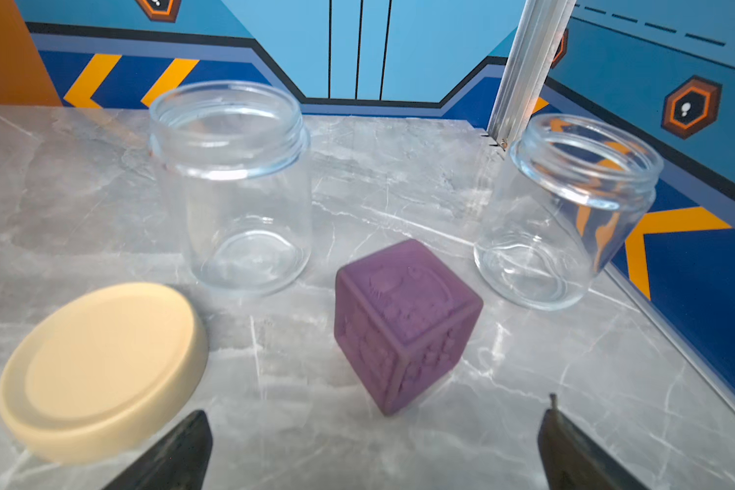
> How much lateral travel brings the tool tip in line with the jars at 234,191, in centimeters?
Centering the tool tip on the jars at 234,191 calls for a sideways translation of 7.2 centimeters to the left.
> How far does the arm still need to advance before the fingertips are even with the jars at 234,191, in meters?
The gripper's remaining advance to be level with the jars at 234,191 is 0.097 meters.
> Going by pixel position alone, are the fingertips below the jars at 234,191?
Yes.
